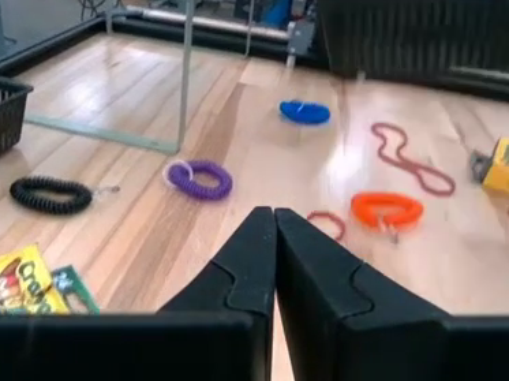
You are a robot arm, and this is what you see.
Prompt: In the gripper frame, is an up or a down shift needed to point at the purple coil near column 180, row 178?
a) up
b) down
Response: b)

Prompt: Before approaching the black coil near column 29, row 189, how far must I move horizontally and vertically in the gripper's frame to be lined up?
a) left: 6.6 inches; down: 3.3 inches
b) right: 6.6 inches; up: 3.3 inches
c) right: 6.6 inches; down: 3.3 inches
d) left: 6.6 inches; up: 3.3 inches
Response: a)

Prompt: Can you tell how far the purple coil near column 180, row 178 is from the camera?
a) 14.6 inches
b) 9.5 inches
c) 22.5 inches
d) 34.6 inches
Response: a)

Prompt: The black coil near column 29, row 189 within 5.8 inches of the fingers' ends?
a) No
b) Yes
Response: a)

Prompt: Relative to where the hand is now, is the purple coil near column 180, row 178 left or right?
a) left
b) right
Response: a)

